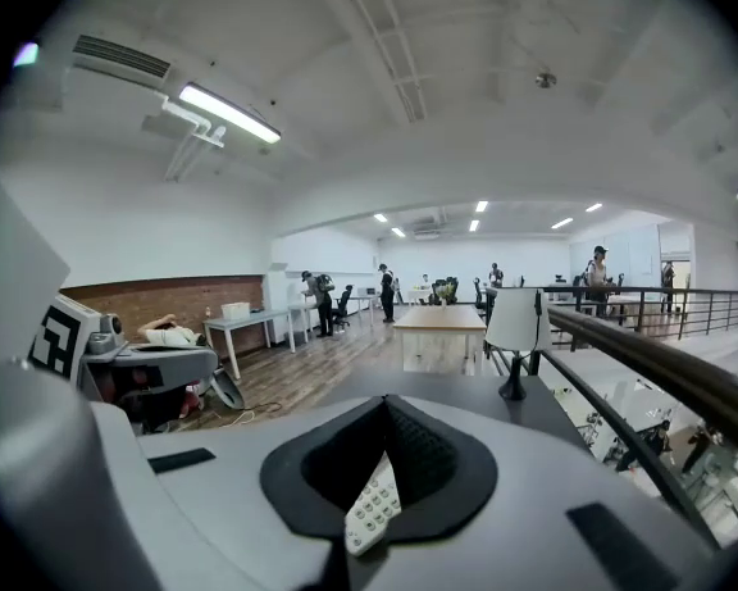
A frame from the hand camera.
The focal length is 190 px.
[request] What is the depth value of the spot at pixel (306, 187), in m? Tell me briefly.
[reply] 3.16 meters or so.
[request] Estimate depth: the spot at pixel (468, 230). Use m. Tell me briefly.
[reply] 4.96 meters or so.
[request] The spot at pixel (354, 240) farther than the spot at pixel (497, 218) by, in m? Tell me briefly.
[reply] Depth difference is 2.01 meters.
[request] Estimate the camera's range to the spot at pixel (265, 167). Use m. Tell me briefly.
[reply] 2.87 meters.
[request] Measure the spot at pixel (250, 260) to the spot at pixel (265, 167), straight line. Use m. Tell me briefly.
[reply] Close to 1.71 meters.
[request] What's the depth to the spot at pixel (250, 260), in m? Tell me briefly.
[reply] It's about 3.29 meters away.
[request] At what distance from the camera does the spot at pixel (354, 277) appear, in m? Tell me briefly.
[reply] 6.60 meters or so.
